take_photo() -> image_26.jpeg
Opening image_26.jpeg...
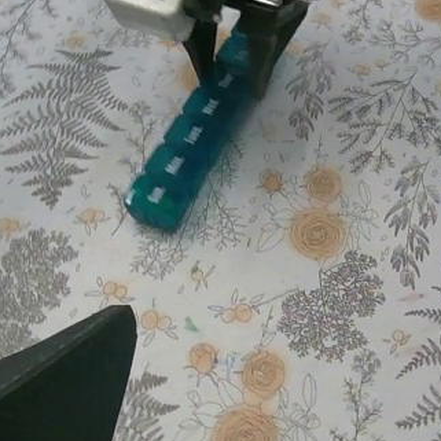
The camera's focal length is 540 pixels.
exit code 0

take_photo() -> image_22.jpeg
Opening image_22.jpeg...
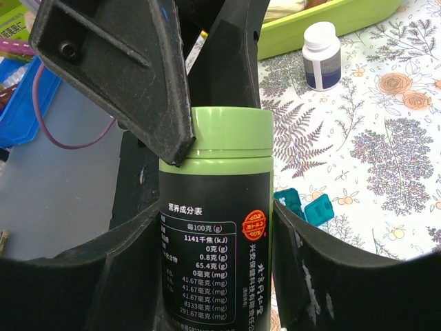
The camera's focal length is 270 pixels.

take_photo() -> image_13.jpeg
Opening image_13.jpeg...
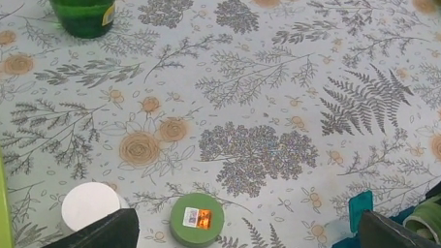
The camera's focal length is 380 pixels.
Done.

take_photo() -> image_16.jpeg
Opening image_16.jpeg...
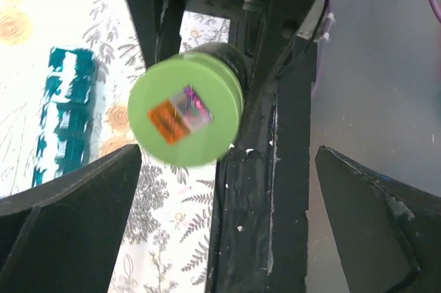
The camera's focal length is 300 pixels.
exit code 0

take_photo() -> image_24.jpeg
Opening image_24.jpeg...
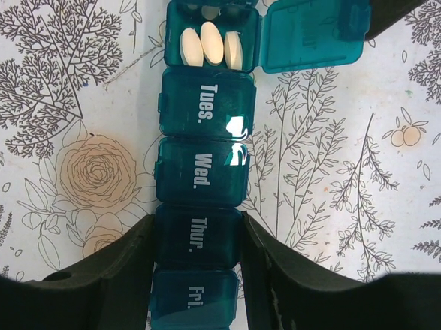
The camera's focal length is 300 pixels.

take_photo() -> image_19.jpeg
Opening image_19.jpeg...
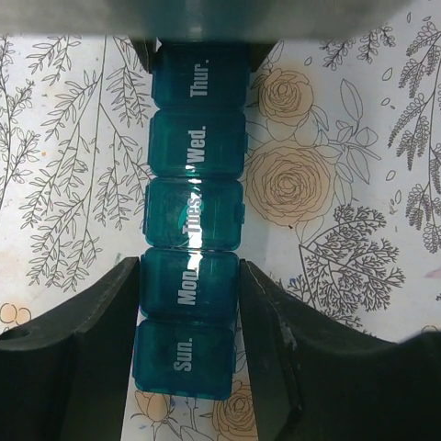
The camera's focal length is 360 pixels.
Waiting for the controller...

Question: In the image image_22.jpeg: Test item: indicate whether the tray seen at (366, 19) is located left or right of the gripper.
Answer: right

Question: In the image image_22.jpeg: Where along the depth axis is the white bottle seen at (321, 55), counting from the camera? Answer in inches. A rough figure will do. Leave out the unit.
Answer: 14

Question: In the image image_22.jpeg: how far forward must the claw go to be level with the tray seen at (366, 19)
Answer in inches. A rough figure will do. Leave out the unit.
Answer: 14

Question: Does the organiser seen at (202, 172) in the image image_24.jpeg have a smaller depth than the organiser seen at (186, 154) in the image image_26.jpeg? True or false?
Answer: True

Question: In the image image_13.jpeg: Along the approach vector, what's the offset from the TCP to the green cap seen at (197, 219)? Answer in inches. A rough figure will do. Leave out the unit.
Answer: 4

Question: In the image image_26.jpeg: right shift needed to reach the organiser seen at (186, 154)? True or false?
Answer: False

